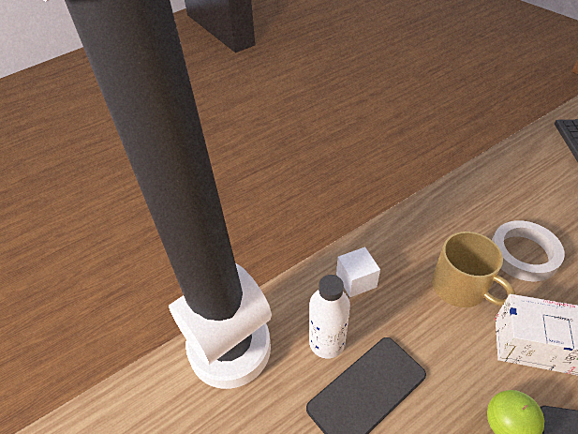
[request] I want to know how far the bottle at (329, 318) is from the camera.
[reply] Looks like 584 mm.
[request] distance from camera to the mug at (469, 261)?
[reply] About 748 mm from the camera.
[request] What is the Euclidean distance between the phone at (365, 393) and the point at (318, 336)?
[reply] Around 98 mm, point to point.
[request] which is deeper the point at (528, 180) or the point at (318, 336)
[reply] The point at (528, 180) is deeper.
